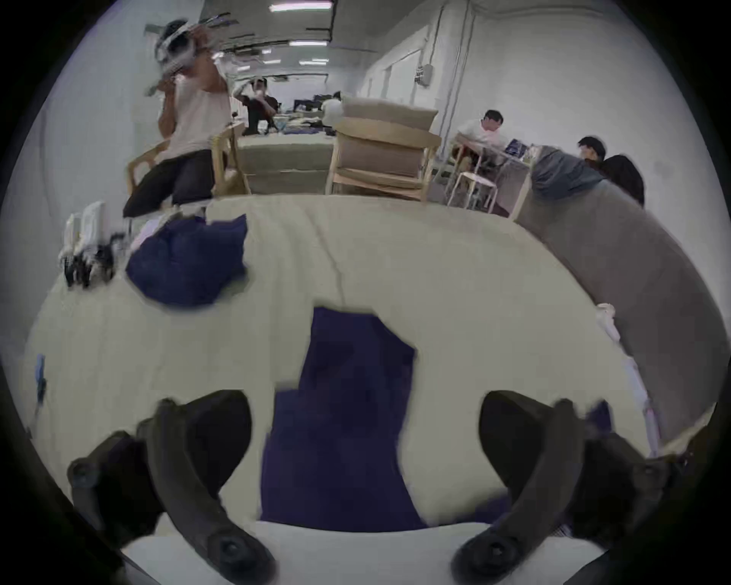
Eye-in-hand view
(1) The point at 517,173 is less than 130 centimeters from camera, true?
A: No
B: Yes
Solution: A
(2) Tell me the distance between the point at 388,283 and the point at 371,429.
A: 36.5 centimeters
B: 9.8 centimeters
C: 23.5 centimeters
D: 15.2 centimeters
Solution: C
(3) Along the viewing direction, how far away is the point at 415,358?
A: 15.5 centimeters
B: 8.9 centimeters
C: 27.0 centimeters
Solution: C
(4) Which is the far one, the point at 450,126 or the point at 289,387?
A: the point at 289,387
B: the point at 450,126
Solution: B
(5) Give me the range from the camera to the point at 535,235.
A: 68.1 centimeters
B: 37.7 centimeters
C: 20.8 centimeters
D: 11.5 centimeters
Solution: A
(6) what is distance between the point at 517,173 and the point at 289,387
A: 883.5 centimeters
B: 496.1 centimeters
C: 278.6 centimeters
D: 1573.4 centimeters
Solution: C
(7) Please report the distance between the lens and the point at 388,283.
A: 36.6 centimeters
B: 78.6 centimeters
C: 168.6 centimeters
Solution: A
